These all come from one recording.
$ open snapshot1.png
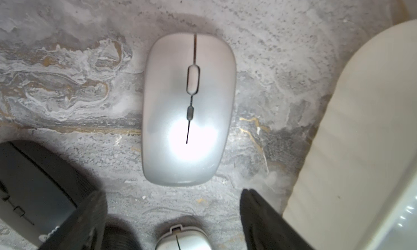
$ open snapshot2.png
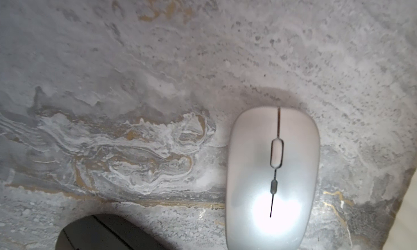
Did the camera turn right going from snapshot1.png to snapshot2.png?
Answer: No
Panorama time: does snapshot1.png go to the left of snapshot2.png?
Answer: No
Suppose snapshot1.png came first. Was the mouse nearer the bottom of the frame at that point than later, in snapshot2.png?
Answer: No
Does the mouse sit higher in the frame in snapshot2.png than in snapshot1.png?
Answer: No
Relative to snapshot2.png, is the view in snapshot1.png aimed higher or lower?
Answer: Lower
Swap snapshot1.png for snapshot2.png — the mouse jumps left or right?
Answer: Right
